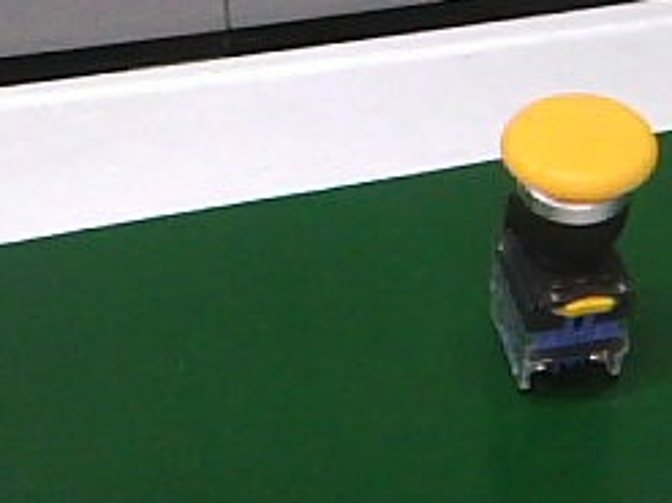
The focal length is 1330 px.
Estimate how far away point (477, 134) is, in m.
0.56
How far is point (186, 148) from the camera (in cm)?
55.1
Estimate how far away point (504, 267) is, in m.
0.35
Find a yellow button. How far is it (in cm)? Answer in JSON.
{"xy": [575, 145], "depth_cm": 31.2}
